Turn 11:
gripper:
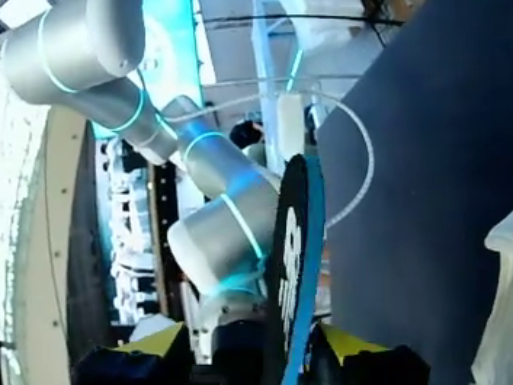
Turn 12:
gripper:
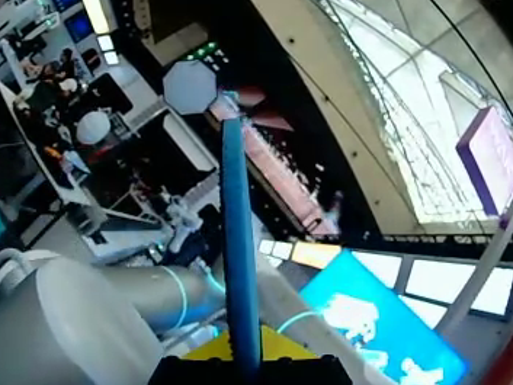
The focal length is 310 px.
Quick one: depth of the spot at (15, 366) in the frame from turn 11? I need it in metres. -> 3.82 metres.
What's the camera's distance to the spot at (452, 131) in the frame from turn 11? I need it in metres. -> The camera is 0.32 metres from the spot at (452, 131) in the frame from turn 11.
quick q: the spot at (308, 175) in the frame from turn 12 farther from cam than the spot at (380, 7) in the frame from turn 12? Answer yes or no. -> Yes
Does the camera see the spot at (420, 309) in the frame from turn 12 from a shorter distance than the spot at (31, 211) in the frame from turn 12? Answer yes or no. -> No
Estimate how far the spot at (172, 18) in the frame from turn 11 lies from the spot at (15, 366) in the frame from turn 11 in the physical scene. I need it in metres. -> Looks like 6.45 metres.
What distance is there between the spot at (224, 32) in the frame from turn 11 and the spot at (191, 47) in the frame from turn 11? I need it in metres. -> The distance is about 2.36 metres.
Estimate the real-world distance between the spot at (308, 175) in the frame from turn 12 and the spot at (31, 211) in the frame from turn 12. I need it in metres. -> They're about 5.73 metres apart.
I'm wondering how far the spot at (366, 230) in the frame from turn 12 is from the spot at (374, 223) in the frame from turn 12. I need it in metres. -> Around 0.25 metres.
